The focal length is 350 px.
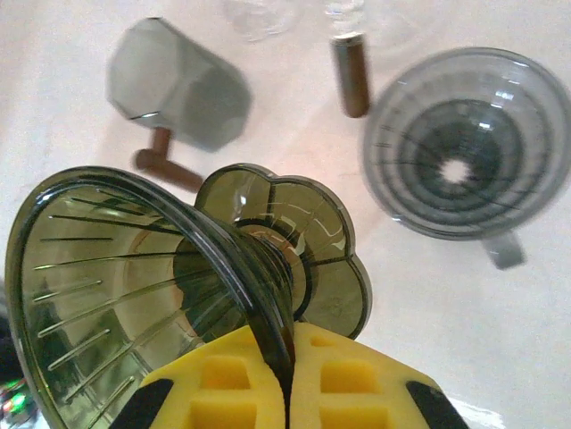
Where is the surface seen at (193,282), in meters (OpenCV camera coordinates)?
(-0.037, 0.028, 0.144)

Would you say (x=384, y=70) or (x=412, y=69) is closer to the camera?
(x=412, y=69)

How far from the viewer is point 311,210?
13.8 centimetres

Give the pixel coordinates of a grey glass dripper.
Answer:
(459, 143)

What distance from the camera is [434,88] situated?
0.21 meters

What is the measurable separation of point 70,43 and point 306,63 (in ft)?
1.18

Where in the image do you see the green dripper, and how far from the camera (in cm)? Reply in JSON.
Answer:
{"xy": [177, 268], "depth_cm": 14.2}

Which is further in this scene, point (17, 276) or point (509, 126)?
point (509, 126)

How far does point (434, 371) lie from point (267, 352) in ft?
0.79

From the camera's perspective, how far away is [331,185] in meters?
0.30

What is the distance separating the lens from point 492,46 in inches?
10.16

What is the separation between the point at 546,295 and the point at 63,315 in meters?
0.28

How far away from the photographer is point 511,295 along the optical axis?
0.796 feet

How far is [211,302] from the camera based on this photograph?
0.472 feet

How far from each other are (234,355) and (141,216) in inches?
2.69

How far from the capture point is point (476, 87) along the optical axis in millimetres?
199

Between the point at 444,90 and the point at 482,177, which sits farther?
the point at 482,177

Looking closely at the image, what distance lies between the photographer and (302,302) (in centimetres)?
13.8

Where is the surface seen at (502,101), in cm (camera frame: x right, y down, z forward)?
(12.4, -6.4, 19.6)
